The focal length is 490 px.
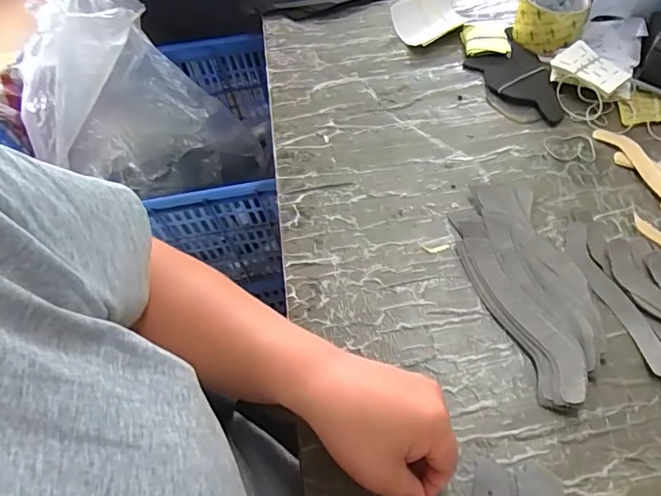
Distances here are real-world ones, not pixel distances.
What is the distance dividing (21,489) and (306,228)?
33.0 centimetres

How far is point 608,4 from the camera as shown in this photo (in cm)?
58.0

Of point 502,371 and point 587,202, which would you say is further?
point 587,202

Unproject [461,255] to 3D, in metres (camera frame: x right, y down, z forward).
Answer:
(0.126, 0.006, 0.460)

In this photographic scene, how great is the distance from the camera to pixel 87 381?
24.2 centimetres

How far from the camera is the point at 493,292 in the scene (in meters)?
0.43

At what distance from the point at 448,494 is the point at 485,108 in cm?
41.5

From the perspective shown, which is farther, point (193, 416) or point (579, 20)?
point (579, 20)

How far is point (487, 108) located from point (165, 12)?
75.4cm

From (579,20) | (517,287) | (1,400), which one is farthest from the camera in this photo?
(579,20)

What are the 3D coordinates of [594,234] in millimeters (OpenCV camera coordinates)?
(254, -13, 444)

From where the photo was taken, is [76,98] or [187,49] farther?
[187,49]

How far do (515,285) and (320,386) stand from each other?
0.666ft

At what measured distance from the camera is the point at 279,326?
36.8 centimetres

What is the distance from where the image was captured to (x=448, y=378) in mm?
405

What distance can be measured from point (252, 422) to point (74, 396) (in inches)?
8.99

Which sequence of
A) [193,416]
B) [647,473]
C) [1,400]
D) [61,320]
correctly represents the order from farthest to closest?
[647,473]
[193,416]
[61,320]
[1,400]

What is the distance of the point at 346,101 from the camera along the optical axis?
0.59 m

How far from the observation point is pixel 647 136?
511mm

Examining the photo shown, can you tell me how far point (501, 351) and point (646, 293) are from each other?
14.2cm

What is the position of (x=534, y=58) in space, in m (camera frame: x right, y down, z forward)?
(0.264, -0.245, 0.593)

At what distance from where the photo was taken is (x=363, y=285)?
1.513 ft

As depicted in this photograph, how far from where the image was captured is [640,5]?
0.57 metres
